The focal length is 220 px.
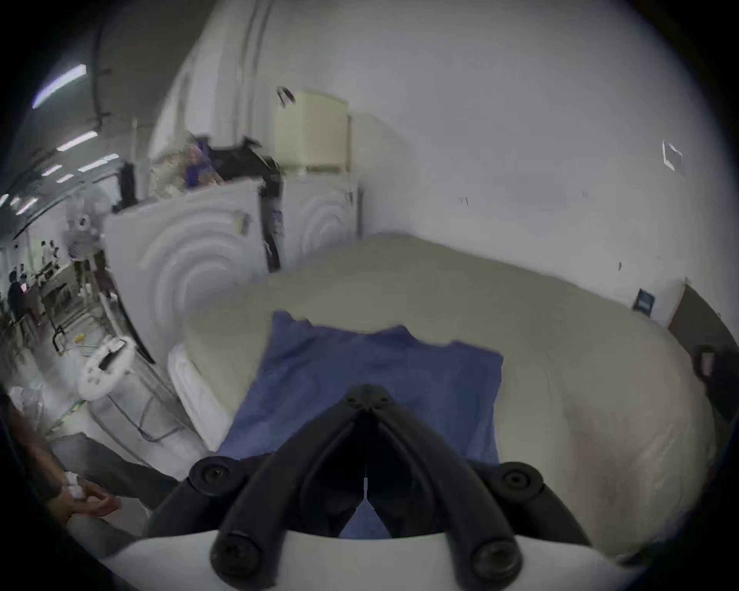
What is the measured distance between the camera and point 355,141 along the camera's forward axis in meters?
1.169

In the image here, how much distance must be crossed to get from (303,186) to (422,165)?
66.3 cm

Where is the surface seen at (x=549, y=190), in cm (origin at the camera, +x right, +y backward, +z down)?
(87.2, -74.2, -51.8)

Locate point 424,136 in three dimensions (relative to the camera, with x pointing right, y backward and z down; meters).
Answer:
(0.298, -0.958, -0.871)

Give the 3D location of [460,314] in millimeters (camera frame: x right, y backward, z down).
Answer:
(235, -537, 46)

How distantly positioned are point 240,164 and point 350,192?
0.621 m

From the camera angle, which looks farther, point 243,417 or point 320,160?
point 320,160

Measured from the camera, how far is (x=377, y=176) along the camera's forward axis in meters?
1.205

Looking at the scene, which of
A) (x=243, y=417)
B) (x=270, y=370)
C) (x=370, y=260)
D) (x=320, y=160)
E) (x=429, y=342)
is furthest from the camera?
(x=320, y=160)

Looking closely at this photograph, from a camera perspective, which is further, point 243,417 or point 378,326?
point 378,326

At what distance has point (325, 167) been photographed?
3.498 feet

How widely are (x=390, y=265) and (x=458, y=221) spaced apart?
570mm

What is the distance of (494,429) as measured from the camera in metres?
0.265

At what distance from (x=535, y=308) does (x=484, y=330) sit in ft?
0.901

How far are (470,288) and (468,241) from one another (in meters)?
0.539

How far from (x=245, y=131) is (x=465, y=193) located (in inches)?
61.78

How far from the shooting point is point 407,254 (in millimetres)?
914

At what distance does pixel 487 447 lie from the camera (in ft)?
0.786

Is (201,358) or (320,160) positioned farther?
(320,160)

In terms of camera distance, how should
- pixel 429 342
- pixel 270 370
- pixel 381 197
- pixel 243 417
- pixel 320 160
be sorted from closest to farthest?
1. pixel 243 417
2. pixel 270 370
3. pixel 429 342
4. pixel 320 160
5. pixel 381 197

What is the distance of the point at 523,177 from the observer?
2.601ft

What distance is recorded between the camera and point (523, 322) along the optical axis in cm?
50.8

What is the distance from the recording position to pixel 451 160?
0.951m
